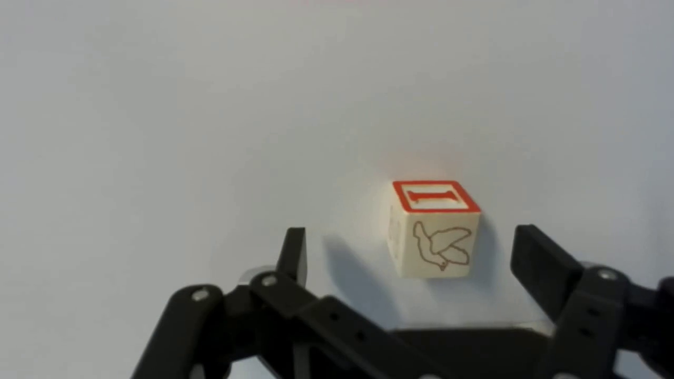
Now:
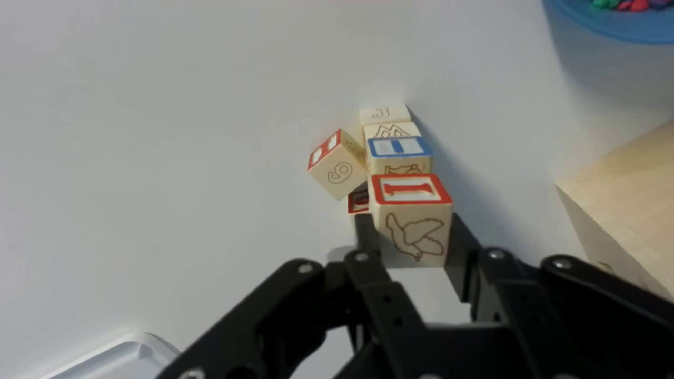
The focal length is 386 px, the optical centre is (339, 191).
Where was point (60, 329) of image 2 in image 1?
out of view
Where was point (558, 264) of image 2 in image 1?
on the gripper
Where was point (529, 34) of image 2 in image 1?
out of view
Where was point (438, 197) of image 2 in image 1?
moved
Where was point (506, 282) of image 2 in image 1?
on the gripper
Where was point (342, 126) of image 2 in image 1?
hidden
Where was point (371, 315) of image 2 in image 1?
on the gripper
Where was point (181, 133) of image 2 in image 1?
hidden
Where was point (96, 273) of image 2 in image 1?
out of view
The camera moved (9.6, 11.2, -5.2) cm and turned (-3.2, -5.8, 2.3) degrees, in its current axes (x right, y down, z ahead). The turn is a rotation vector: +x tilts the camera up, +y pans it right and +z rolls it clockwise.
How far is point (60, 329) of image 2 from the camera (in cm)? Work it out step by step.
Same point in image 1: out of view, so can't triangulate
Estimated depth ≈ 35.6 cm
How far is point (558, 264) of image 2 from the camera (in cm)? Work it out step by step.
Same point in image 1: it moves with the camera, so can't triangulate
Estimated depth ≈ 11.9 cm
